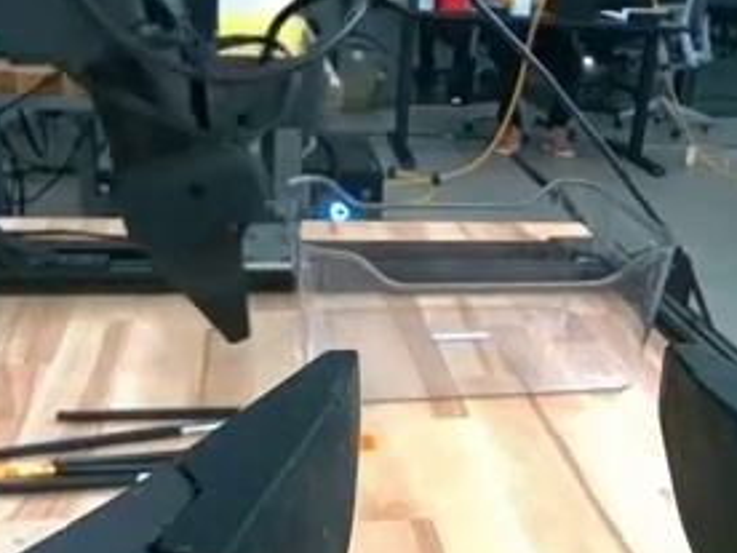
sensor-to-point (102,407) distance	54.1 cm
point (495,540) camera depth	43.6 cm
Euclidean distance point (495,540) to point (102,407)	25.2 cm
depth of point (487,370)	56.8 cm
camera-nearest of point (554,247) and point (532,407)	point (532,407)
